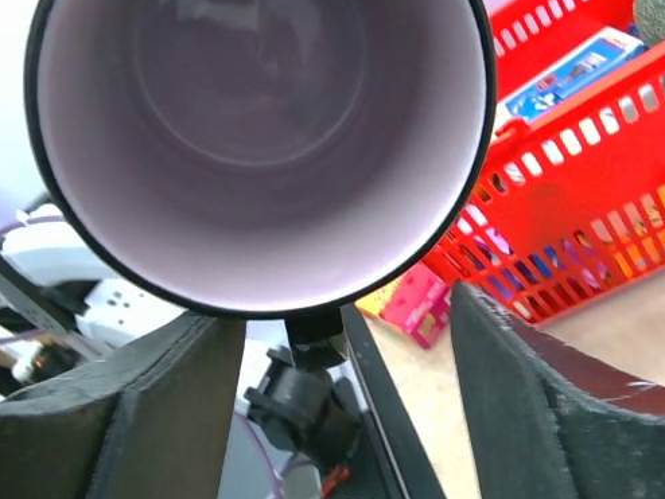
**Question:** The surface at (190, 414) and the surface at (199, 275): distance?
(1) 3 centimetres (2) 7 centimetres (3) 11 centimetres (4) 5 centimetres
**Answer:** (1) 3 centimetres

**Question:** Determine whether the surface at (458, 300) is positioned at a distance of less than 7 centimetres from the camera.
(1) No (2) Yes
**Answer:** (1) No

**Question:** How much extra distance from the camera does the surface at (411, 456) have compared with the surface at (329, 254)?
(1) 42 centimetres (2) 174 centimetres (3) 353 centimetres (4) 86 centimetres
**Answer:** (1) 42 centimetres

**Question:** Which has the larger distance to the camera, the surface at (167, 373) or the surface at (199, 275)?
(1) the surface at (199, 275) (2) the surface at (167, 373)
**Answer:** (1) the surface at (199, 275)

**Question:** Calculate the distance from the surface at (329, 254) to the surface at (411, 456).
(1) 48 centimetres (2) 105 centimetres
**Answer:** (1) 48 centimetres

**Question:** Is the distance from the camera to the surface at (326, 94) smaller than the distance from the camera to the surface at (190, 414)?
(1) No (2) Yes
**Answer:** (1) No

